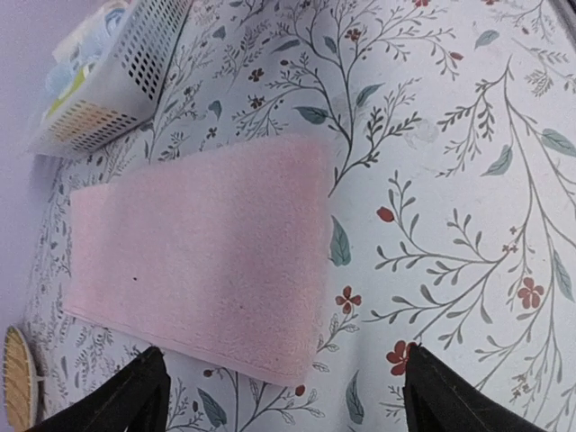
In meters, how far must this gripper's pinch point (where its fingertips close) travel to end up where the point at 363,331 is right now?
0.079

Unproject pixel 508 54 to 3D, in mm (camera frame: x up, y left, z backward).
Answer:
(114, -162, -161)

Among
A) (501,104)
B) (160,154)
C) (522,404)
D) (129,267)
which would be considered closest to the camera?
(522,404)

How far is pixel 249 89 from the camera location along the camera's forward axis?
0.866ft

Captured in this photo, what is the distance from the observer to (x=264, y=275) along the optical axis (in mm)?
190

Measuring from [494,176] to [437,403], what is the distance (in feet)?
0.444

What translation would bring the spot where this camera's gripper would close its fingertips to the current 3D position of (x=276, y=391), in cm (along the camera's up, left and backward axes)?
(-6.0, 0.6, -7.4)

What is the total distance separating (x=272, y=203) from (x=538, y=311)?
0.553ft

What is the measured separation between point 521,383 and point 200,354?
0.196 meters

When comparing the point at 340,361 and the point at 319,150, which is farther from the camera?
the point at 319,150

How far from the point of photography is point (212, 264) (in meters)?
0.206

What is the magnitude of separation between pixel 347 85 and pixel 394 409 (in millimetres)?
219

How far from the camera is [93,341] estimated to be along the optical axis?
26.5 centimetres

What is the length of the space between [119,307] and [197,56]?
0.294 metres

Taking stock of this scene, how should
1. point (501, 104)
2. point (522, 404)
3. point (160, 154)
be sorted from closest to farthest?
point (522, 404)
point (501, 104)
point (160, 154)

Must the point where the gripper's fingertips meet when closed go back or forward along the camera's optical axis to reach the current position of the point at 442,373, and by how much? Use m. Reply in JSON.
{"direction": "back", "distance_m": 0.024}

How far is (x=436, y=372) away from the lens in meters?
0.071

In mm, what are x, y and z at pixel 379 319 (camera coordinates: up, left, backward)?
(-60, -52, -157)

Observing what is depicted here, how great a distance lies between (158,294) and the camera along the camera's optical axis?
0.724 ft

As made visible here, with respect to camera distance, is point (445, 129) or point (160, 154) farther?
point (160, 154)

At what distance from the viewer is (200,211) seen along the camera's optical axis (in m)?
0.222

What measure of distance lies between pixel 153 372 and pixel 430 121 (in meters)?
0.198

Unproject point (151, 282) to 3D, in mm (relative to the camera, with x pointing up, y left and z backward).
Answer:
(-57, 108, -228)

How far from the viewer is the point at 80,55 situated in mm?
277

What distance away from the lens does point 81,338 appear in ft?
0.904

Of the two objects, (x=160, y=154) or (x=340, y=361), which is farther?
(x=160, y=154)

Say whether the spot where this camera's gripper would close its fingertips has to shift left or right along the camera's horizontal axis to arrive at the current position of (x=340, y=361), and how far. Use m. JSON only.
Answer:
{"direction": "right", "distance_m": 0.031}
